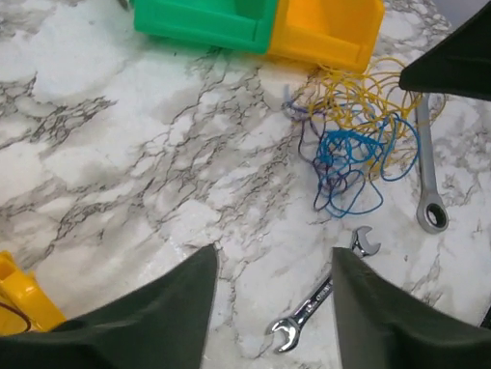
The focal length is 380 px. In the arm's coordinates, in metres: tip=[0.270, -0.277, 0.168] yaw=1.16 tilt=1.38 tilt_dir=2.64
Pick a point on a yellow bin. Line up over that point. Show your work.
Yellow bin: at (330, 14)
Going straight down, the gripper lands at: (194, 324)
Gap right in the image ≈ 0.114 m
Gap up in the image ≈ 0.371 m
Image right, in the arm's axes = (cos(yaw), sin(yaw)) = (cos(1.16), sin(1.16)) = (0.399, 0.917)
Image up, in the arm's axes = (-sin(yaw), cos(yaw)) = (-0.917, 0.399)
Move = gap right × image right + gap up × image up = 0.114 × (0.399, 0.917) + 0.371 × (-0.917, 0.399) = (-0.295, 0.253) m
New position = tip + move = (0.270, -0.277) + (-0.295, 0.253) = (-0.025, -0.024) m
Distance to move = √((-0.295)² + 0.253²) = 0.389 m
Already lined up (within 0.02 m)? 0.389 ≥ 0.02, so no
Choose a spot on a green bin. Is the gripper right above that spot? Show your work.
Green bin: at (204, 0)
Going straight down, the gripper lands at: (194, 324)
Gap right in the image ≈ -0.033 m (measured in the arm's xy plane; from this camera angle, the point appears right of the landing spot)
Gap up in the image ≈ 0.318 m
Image right, in the arm's axes = (cos(yaw), sin(yaw)) = (cos(1.16), sin(1.16)) = (0.399, 0.917)
Image up, in the arm's axes = (-sin(yaw), cos(yaw)) = (-0.917, 0.399)
Move = gap right × image right + gap up × image up = -0.033 × (0.399, 0.917) + 0.318 × (-0.917, 0.399) = (-0.305, 0.097) m
New position = tip + move = (0.270, -0.277) + (-0.305, 0.097) = (-0.035, -0.180) m
Distance to move = √((-0.305)² + 0.097²) = 0.320 m
Lined up (within 0.02 m)? 0.320 ≥ 0.02, so no
